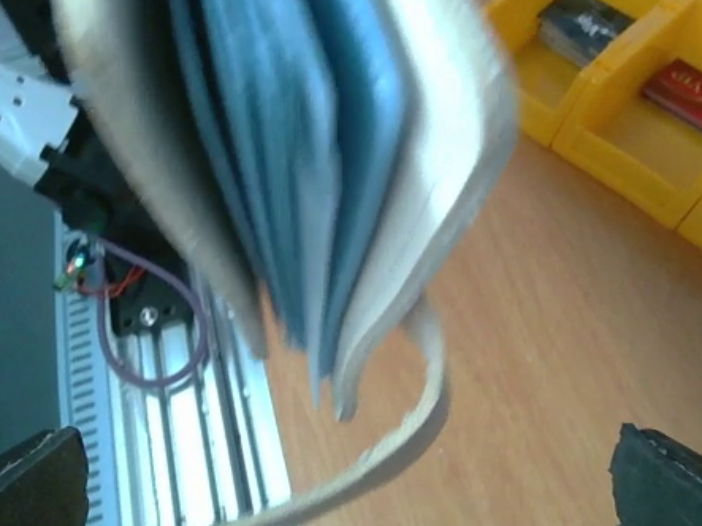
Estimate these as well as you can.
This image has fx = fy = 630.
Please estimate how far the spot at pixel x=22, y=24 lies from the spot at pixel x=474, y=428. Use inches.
15.4 in
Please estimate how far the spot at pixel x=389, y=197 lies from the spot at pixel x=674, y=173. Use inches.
21.4 in
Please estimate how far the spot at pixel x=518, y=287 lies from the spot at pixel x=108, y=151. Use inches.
13.1 in
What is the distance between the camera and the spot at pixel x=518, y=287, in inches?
19.9 in
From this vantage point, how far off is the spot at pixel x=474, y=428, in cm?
46.1 cm
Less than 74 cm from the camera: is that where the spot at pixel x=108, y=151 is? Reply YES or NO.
YES
